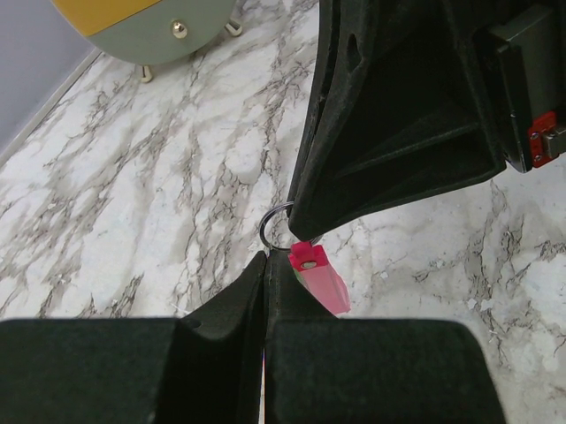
> How far away does the spot at 177,292 sit from the point where this was shot (inches)?
13
> Is the spot at 511,58 less than 7 inches away from where the picture was taken? Reply YES or NO.
YES
> Quick check: how far is the spot at 511,58 from the spot at 177,292 (inches)?
12
> Distance, the spot at 470,396 to the spot at 263,83 (inches)?
18
> The spot at 536,400 is how far from the camera (inches)?
9
> At what distance from the camera does the spot at 470,396 appear (inches)?
1
> Tell me the distance from the viewpoint to the spot at 346,34. (in inches)
4
